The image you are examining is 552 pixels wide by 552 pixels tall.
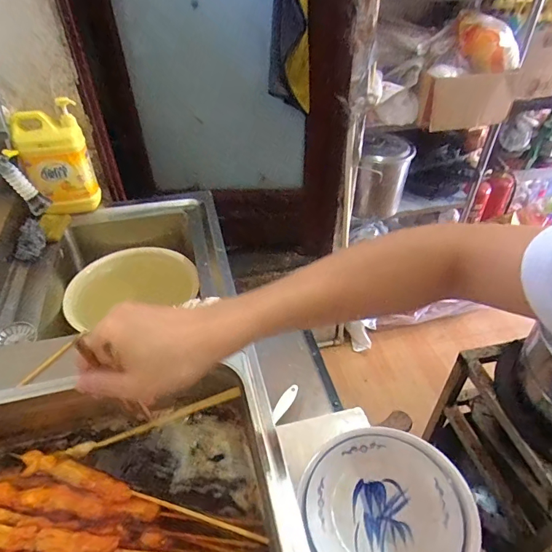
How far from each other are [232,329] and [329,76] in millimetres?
987

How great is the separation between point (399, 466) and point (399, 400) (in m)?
1.152

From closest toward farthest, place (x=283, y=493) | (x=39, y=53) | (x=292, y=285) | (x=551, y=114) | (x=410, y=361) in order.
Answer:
(x=292, y=285) → (x=283, y=493) → (x=39, y=53) → (x=410, y=361) → (x=551, y=114)

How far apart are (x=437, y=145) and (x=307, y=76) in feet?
2.376

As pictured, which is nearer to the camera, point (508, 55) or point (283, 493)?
point (283, 493)

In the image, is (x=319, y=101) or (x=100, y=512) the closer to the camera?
(x=100, y=512)

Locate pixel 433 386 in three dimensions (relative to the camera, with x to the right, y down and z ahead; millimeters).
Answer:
(560, 392, 1486)

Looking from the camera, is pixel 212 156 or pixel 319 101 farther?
pixel 212 156

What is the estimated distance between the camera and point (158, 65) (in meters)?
1.313

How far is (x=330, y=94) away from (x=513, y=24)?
2.483 ft

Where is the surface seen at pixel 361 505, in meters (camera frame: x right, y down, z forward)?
(0.086, 0.231, 0.421)

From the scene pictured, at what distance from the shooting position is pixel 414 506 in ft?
1.361

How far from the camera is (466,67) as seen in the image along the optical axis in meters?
1.350

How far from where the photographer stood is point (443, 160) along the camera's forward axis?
5.392 ft

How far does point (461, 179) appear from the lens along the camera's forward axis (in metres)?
1.662

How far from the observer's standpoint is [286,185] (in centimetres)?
132.1

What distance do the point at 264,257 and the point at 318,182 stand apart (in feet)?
1.141

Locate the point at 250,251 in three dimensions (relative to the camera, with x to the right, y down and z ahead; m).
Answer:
(-0.092, -0.087, 1.503)

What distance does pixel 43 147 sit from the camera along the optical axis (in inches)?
37.29

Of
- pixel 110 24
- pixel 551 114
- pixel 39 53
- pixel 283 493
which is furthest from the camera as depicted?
pixel 551 114

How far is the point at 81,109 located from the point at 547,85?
5.411 ft

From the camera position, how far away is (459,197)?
1.711 m

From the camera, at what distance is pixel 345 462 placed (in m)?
0.446
